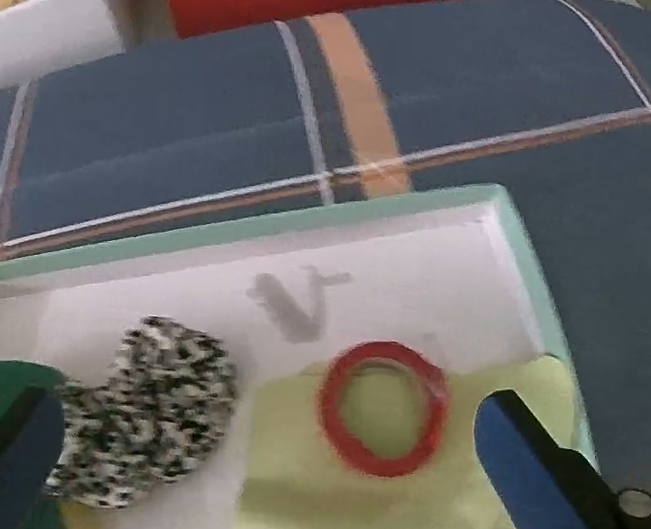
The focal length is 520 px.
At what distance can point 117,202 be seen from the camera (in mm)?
281

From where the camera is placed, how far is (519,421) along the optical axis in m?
0.099

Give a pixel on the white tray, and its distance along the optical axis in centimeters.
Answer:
(213, 239), 24.2 centimeters

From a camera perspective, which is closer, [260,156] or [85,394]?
[85,394]

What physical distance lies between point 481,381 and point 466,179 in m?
0.115

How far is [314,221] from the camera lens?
0.785ft

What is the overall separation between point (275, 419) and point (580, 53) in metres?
0.327

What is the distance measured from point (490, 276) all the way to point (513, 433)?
0.163 metres

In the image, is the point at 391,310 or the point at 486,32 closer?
the point at 391,310

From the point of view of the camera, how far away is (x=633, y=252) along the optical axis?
257 millimetres

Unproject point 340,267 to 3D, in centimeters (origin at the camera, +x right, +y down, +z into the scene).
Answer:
(0.7, 0.1, 25.5)

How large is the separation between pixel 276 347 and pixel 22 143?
0.750ft

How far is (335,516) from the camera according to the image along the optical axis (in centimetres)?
19.5

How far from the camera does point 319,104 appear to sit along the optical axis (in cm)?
31.1

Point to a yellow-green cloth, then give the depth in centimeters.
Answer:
(392, 503), 19.9 centimeters

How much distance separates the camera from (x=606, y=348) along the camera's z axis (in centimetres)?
23.5

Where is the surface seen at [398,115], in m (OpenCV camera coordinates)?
(0.045, -0.089, 0.305)

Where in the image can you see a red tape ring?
(383, 409)

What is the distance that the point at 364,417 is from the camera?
22.0cm

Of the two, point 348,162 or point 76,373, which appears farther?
point 348,162

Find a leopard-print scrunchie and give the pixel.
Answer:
(154,409)
